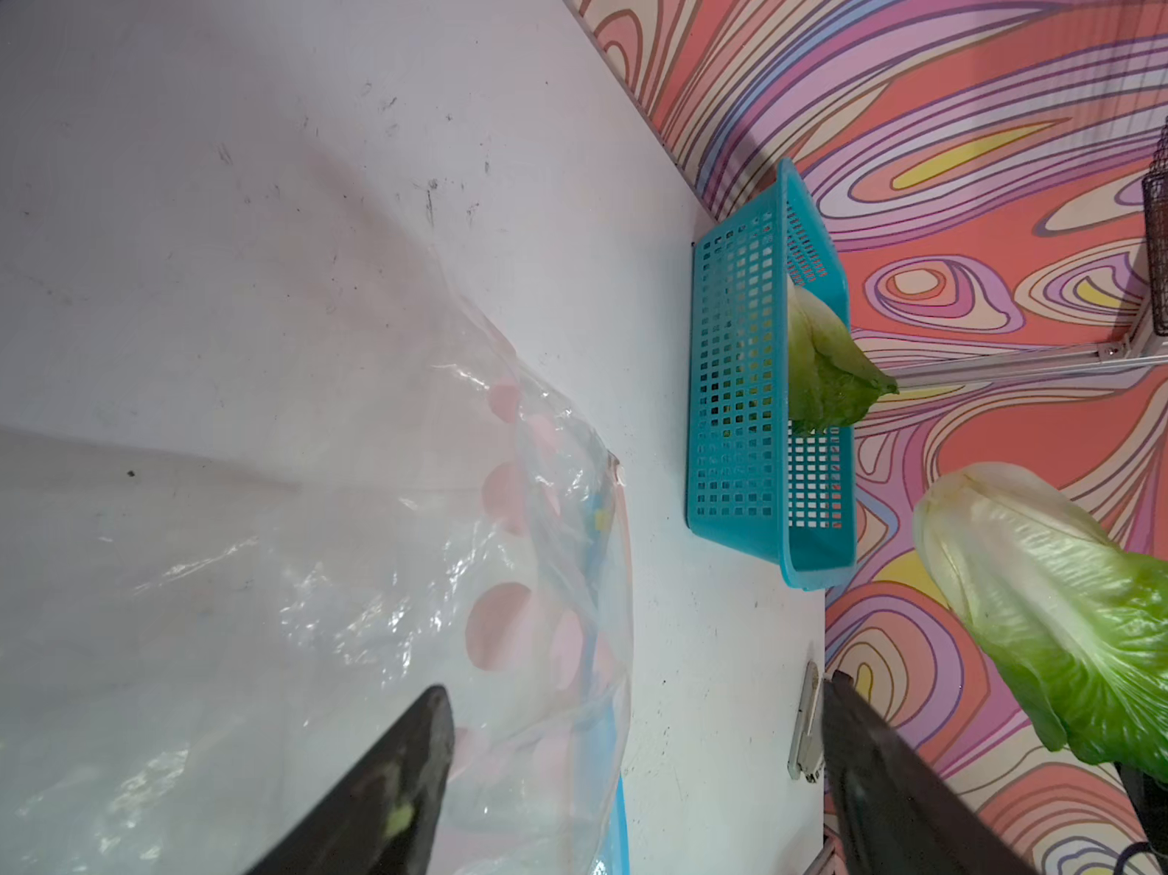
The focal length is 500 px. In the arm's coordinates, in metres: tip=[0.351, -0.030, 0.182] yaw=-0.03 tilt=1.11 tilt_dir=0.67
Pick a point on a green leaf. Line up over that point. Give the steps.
Green leaf: at (1141, 664)
Where the gripper would land: (268, 617)
Gap right in the picture ≈ 0.292 m
Gap up in the picture ≈ -0.040 m
Picture right, in the arm's axes = (cos(yaw), sin(yaw)) = (cos(-0.03), sin(-0.03)) = (1.000, -0.030)
Picture up, in the arm's axes = (-sin(yaw), cos(yaw)) = (0.030, 1.000)
Move = gap right × picture right + gap up × picture up = 0.292 × (1.000, -0.030) + (-0.040) × (0.030, 1.000) = (0.291, -0.049) m
New position = tip + move = (0.351, -0.030) + (0.291, -0.049) = (0.642, -0.079) m
Length of the move = √(0.291² + (-0.049)²) = 0.295 m
Lined up to begin with (within 0.02 m)? 0.295 ≥ 0.02, so no
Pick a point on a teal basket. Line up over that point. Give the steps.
Teal basket: at (768, 480)
Where the gripper would land: (268, 617)
Gap right in the picture ≈ 0.306 m
Gap up in the picture ≈ 0.059 m
Picture right, in the arm's axes = (cos(yaw), sin(yaw)) = (cos(-0.03), sin(-0.03)) = (1.000, -0.030)
Picture up, in the arm's axes = (-sin(yaw), cos(yaw)) = (0.030, 1.000)
Move = gap right × picture right + gap up × picture up = 0.306 × (1.000, -0.030) + 0.059 × (0.030, 1.000) = (0.308, 0.050) m
New position = tip + move = (0.351, -0.030) + (0.308, 0.050) = (0.659, 0.020) m
Length of the move = √(0.308² + 0.050²) = 0.312 m
Lined up to begin with (within 0.02 m)? 0.312 ≥ 0.02, so no
